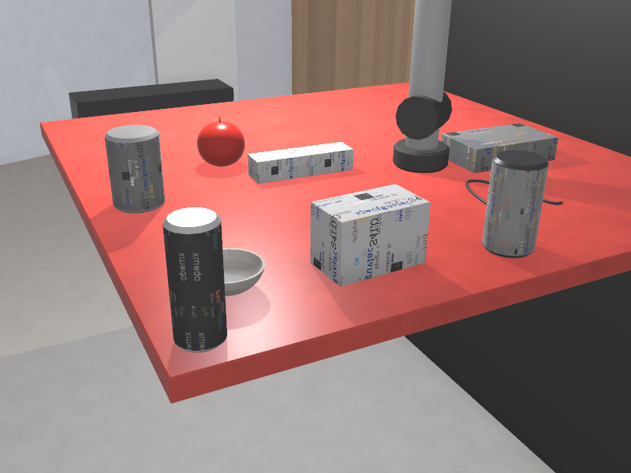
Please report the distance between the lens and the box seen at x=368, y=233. Roughly 774 millimeters.
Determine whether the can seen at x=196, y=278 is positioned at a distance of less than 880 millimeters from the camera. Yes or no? yes
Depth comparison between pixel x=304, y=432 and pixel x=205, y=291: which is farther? Pixel x=304, y=432 is more distant.
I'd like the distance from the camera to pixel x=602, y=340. It's roughly 1360 millimeters from the lens.
